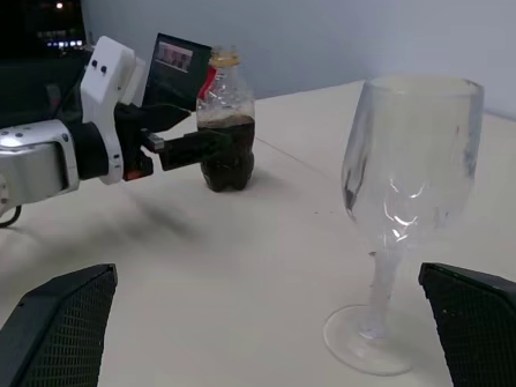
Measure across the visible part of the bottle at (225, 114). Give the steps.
Actual size ≈ 14.4 cm
Edges: (225, 51), (225, 188)
Size in pixels = 188 - 51 = 137 px
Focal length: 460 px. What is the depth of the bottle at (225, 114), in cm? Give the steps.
Distance = focal length · actual size / size in pixels = 460 · 14.4 / 137 = 48.4 cm
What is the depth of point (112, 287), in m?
0.101
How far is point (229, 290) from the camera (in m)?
0.367
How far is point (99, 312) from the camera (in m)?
0.093
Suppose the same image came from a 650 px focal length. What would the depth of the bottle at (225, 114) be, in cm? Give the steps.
Distance = focal length · actual size / size in pixels = 650 · 14.4 / 137 = 68.3 cm
